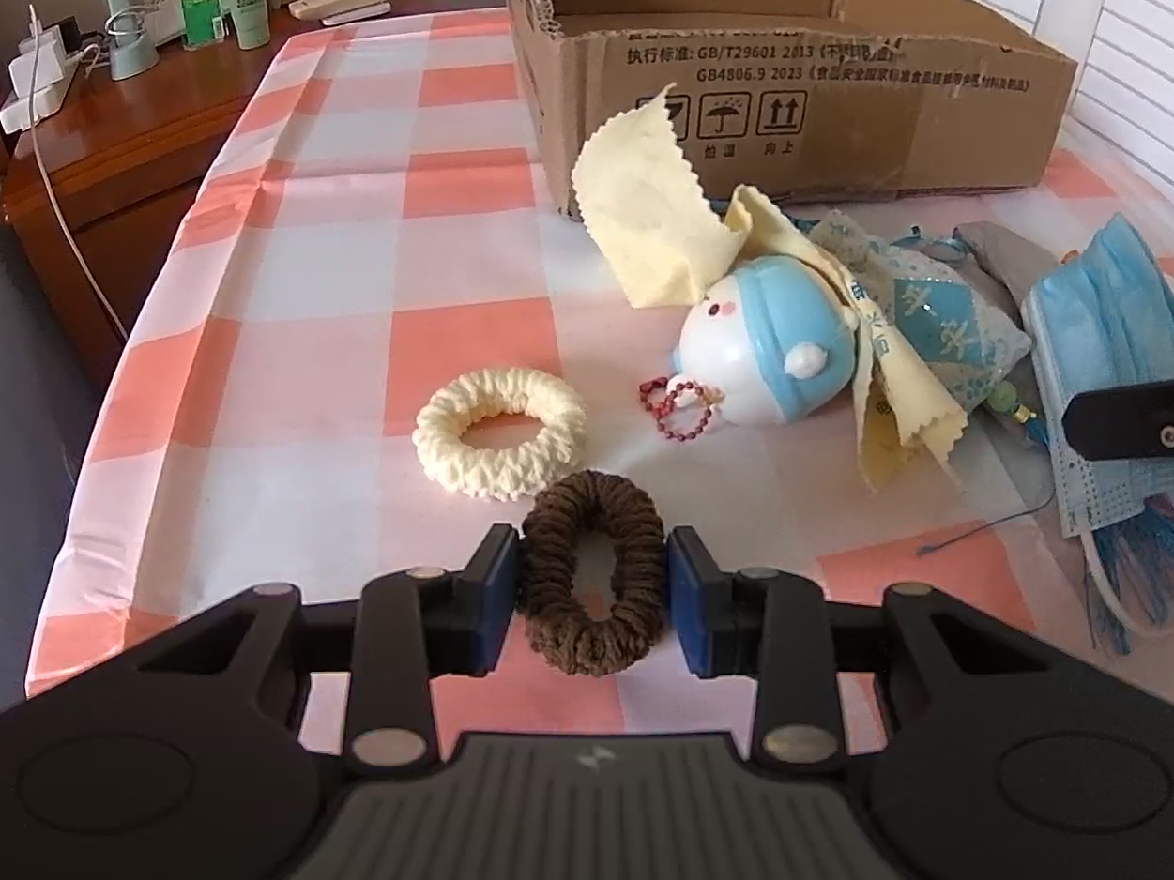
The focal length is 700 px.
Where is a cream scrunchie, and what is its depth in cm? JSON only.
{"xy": [516, 472], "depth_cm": 17.7}
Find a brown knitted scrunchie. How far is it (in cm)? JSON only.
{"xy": [600, 501], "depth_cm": 16.2}
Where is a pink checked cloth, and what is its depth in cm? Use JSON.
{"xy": [375, 243], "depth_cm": 26.2}
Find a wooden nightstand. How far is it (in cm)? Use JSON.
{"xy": [130, 150], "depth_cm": 46.6}
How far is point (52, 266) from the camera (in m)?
0.471
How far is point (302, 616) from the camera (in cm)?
9.0
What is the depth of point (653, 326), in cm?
23.4
